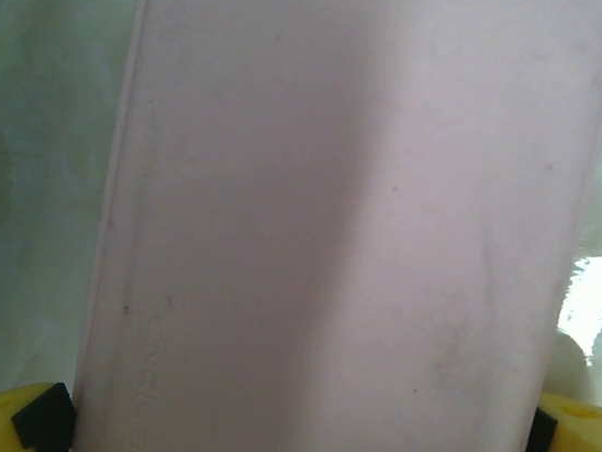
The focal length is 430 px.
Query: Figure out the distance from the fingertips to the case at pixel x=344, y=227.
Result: 4.5 centimetres.
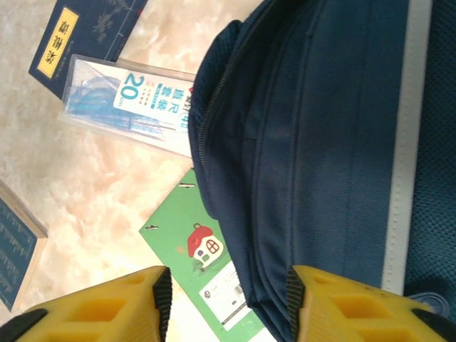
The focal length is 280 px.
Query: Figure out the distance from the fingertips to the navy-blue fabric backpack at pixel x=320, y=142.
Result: 10.3 centimetres.
